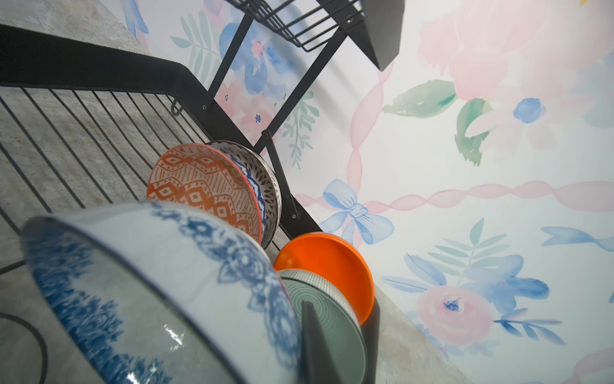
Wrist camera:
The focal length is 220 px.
Operator: From this vantage point, how far off is the spot at pixel (x=501, y=13)?
A: 25.0 cm
B: 51.6 cm
Robot: A
Operator: Of the two, the spot at pixel (x=107, y=32) and the spot at pixel (x=44, y=98), which one is farther back?
A: the spot at pixel (x=107, y=32)
B: the spot at pixel (x=44, y=98)
Robot: A
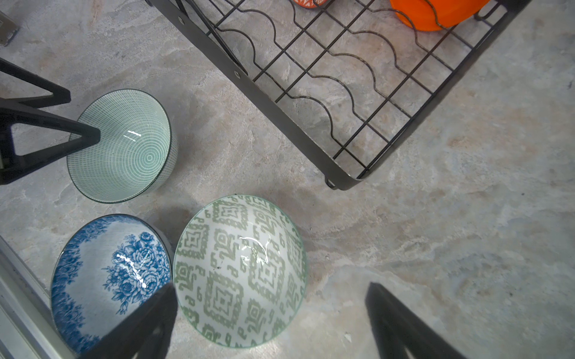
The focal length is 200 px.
Operator: From this vantage point, how far off is the spot at pixel (x=482, y=149)?
A: 13.6 cm
B: 37.6 cm
C: 22.6 cm
Robot: C
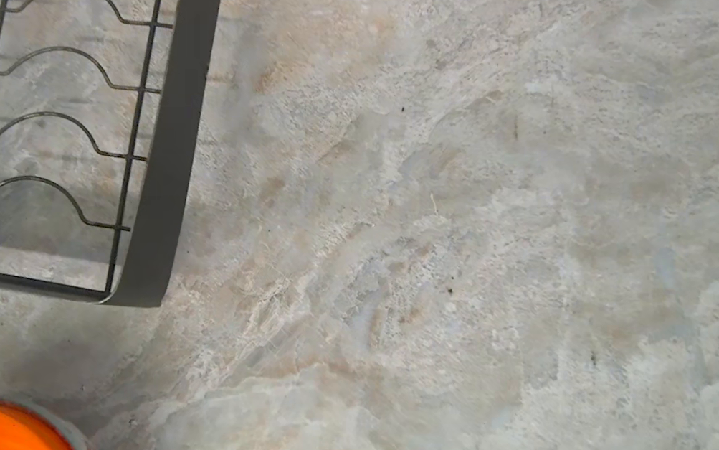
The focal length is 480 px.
Operator: From this vantage point, how far off is the spot at pixel (x=176, y=362)?
A: 25.0 cm
B: 14.2 cm
C: 8.1 cm
D: 44.0 cm
Robot: A
